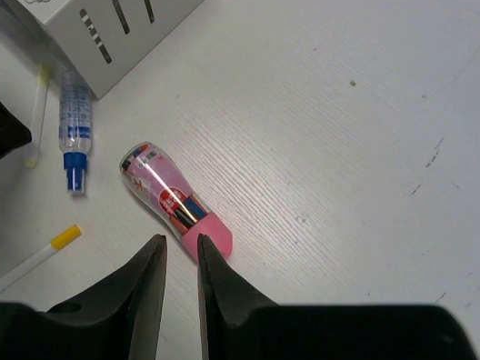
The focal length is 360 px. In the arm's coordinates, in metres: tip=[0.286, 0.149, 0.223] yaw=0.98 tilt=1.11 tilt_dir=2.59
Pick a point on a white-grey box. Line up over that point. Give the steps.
White-grey box: at (179, 2)
Spot straight below the gripper: (206, 266)
Offset right in the picture ≈ -0.028 m
Offset up in the picture ≈ 0.274 m
Picture right, in the arm's axes = (cos(yaw), sin(yaw)) = (cos(0.98), sin(0.98)) = (0.557, 0.830)
Picture up, in the arm's axes = (-sin(yaw), cos(yaw)) = (-0.830, 0.557)
Move = offset right * picture right + offset up * picture up = -0.028 * (0.557, 0.830) + 0.274 * (-0.830, 0.557) = (-0.243, 0.129) m
Goal = tip + move = (0.286, 0.149) + (-0.243, 0.129) = (0.043, 0.278) m
Distance to move = sqrt((-0.243)^2 + 0.129^2) = 0.275 m
Lined up to begin with (within 0.02 m)? 0.275 >= 0.02, so no
